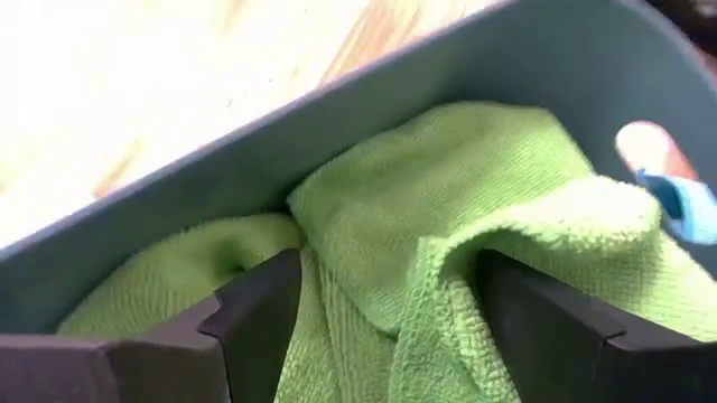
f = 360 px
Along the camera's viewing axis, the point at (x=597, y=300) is 0.073m out.
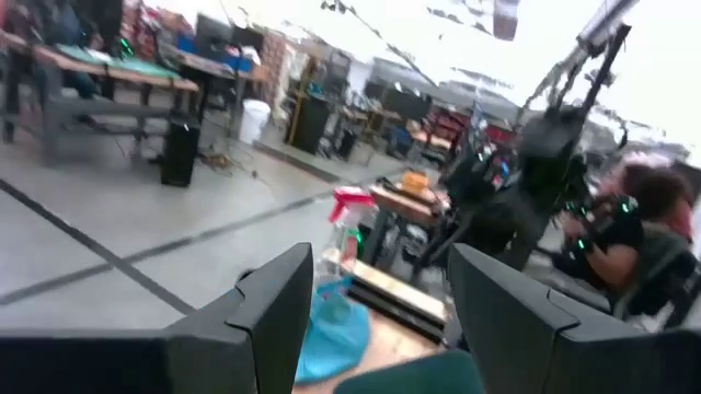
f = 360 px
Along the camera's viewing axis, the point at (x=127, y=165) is 3.316m out.
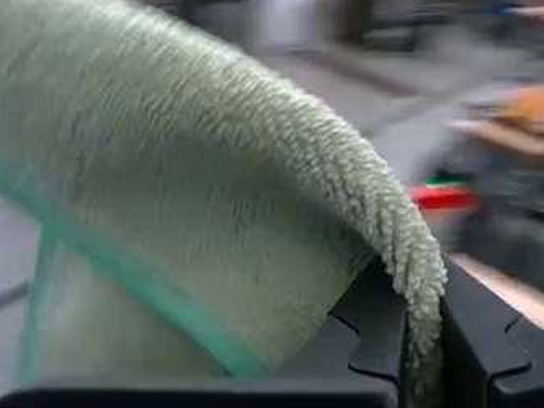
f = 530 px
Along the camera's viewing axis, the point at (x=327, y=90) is 4.601m out.
